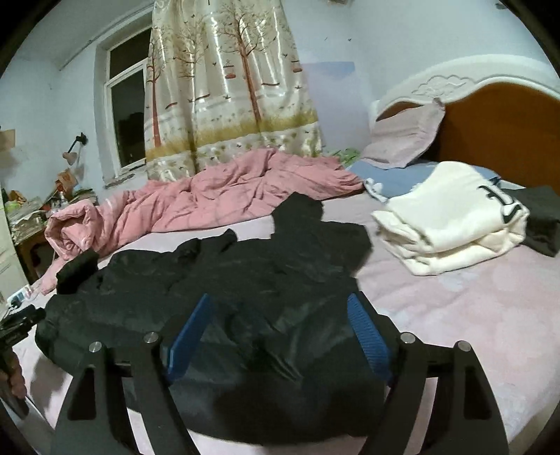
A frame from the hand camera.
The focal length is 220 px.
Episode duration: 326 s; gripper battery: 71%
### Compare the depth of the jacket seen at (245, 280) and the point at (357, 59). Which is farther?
point at (357, 59)

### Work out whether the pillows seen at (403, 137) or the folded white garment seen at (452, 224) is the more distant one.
pillows

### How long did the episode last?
326 s

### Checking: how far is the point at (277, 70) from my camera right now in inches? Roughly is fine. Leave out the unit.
43

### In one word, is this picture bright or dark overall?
Bright

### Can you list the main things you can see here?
Bed, clothing, pillow, pink blanket, curtain, window, gripper

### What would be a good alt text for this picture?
A robot gripper reaches over a bed with a black jacket spread out on it.

